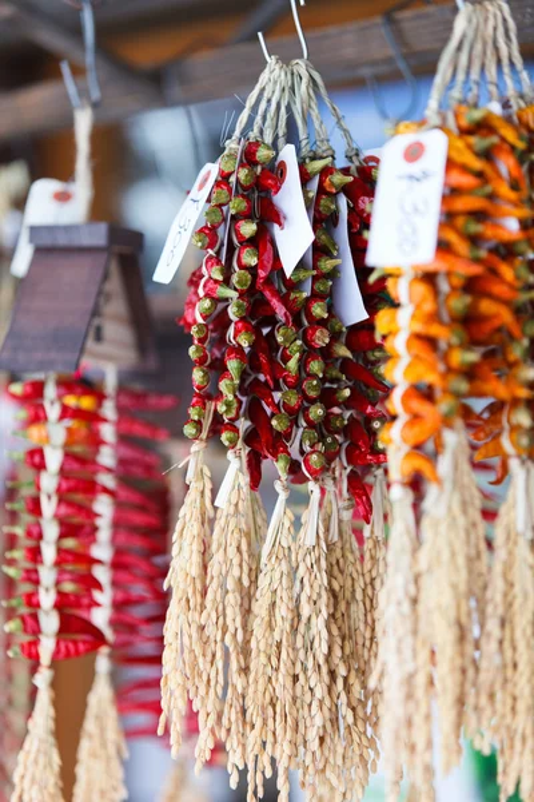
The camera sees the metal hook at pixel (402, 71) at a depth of 86 cm.
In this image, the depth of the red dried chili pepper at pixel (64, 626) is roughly 87 cm.
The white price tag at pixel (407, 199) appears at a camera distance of 63 cm.
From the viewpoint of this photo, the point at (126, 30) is 118 cm away.
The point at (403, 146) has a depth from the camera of 64 cm.
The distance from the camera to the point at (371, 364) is 75 cm.
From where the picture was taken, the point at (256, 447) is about 73 cm away.
